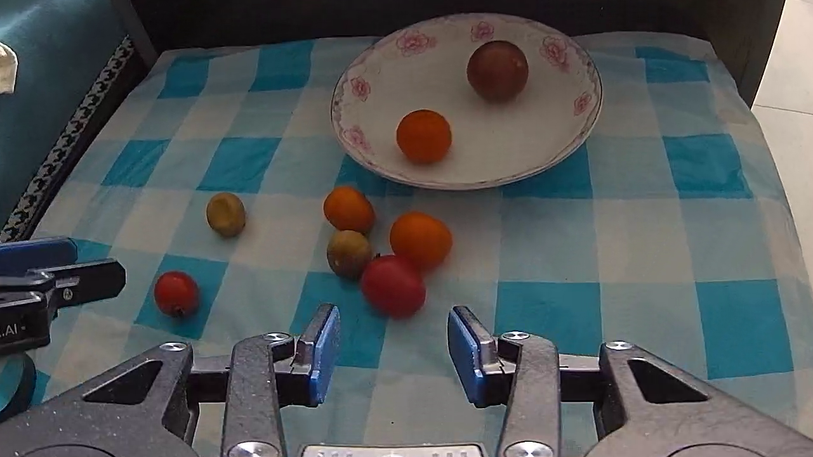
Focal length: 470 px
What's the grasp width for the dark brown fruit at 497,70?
Approx. 0.042 meters
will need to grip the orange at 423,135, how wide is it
Approx. 0.035 meters
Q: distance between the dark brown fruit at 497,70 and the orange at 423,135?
Approx. 0.072 meters
